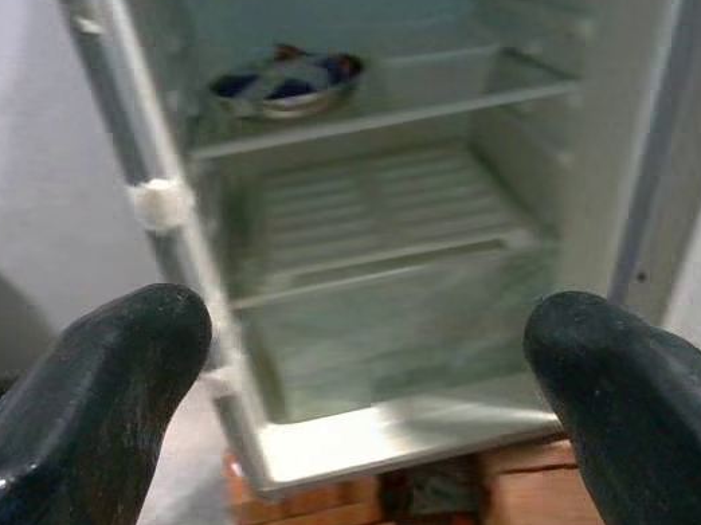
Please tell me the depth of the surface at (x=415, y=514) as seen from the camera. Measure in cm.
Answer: I'd estimate 83.2 cm.
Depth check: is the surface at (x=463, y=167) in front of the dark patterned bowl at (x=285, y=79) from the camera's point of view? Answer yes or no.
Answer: no
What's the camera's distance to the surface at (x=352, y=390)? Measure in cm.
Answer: It's 70.3 cm away.
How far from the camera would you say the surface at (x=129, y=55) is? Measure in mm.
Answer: Approximately 371 mm.
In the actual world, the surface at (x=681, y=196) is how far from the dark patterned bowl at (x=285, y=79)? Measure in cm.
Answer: About 36.9 cm.
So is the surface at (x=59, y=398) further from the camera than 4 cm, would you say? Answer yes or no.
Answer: yes
